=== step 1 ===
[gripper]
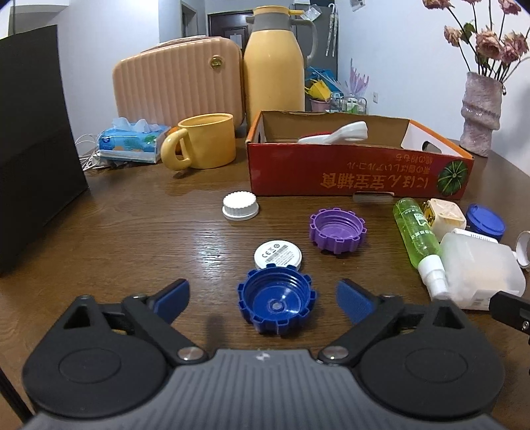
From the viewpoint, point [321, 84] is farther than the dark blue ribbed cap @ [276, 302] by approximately 2180 mm.
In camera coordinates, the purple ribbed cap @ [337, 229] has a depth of 236 mm.
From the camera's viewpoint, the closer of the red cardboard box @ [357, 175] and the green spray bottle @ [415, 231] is the green spray bottle.
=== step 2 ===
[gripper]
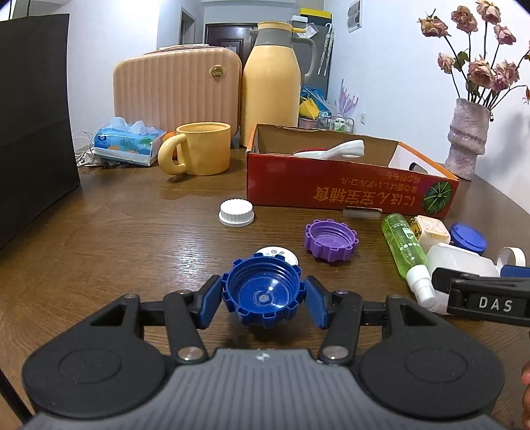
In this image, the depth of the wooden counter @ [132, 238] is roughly 246 mm.
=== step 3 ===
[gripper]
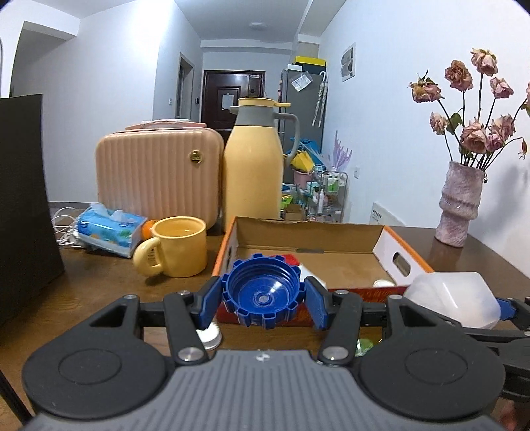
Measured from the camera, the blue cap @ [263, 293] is 154 mm away.
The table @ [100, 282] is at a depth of 352 mm.
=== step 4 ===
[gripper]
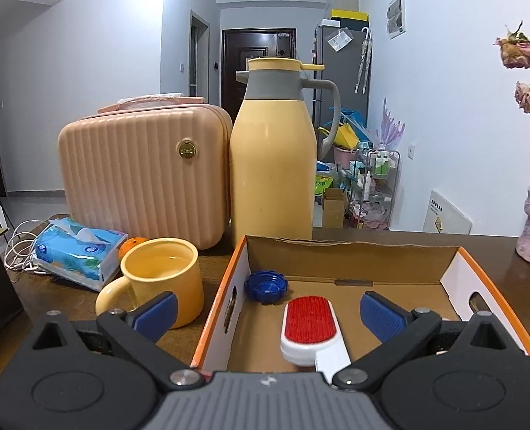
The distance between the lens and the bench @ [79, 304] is 334 mm.
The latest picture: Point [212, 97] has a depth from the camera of 4042 mm.
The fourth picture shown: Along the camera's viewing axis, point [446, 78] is 1149 mm out.
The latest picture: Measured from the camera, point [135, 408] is 44 mm away.
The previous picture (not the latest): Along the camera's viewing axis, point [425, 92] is 377 mm out.
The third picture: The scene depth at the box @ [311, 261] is 479 mm.
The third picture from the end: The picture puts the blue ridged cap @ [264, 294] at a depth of 155 mm.
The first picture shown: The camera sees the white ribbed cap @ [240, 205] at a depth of 269 mm.
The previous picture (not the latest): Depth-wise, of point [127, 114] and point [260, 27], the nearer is point [127, 114].
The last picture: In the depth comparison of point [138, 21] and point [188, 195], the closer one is point [188, 195].
